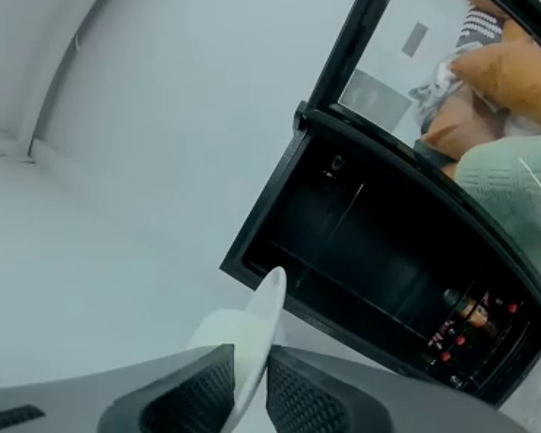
[request] Which object, pixel (85, 110) or pixel (82, 278), has more distance to the camera?
[reply] Pixel (85, 110)
[request] From the camera, how far is pixel (220, 81), in inches?
[reply] ~34.3 in
[request] Let me know the depth of pixel (94, 104). Measure in inches.
[reply] ~37.5 in
